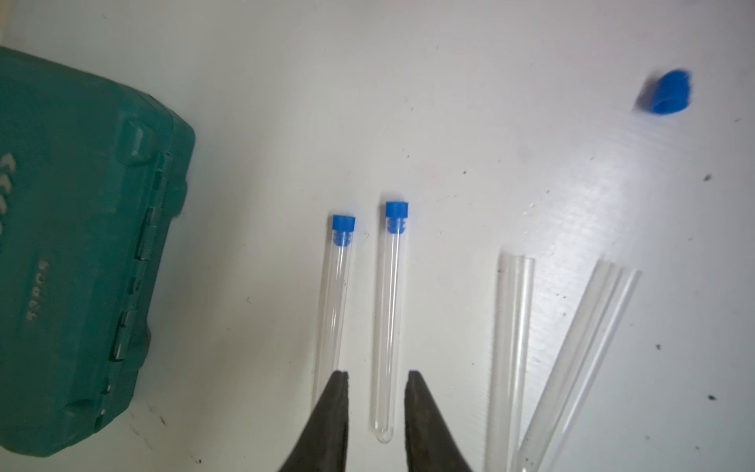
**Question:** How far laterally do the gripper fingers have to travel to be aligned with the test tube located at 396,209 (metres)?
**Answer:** 0.014 metres to the right.

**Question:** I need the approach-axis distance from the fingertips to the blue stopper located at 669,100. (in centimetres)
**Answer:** 11.2 centimetres.

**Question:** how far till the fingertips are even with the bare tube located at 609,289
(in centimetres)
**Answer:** 7.4 centimetres.

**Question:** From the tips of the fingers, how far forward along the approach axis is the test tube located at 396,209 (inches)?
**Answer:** 4.2 inches.

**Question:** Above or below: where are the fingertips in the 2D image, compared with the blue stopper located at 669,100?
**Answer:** Below.

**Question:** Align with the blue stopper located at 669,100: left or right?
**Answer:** Right.

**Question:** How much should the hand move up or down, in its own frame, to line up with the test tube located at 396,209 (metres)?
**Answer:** 0.022 metres up.

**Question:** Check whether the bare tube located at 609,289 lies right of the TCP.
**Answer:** Yes.

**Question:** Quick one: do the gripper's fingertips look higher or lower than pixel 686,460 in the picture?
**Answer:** Higher.

